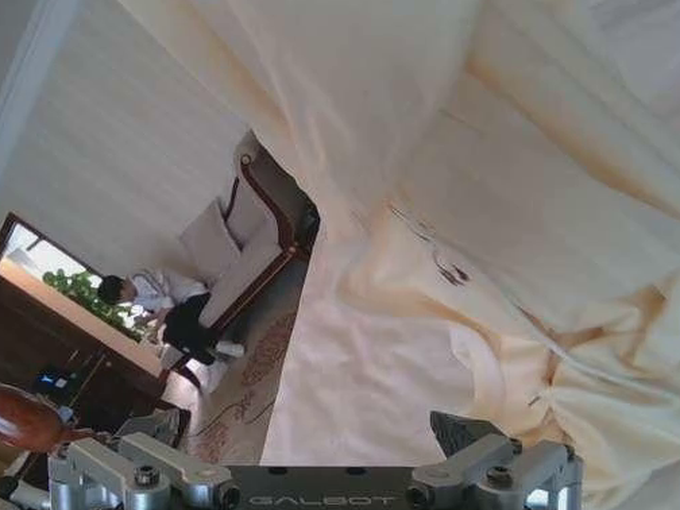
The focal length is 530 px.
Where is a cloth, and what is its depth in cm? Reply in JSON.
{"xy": [163, 289], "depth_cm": 379.1}
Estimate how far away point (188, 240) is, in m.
4.305
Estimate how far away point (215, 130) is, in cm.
384.8
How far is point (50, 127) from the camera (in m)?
4.044
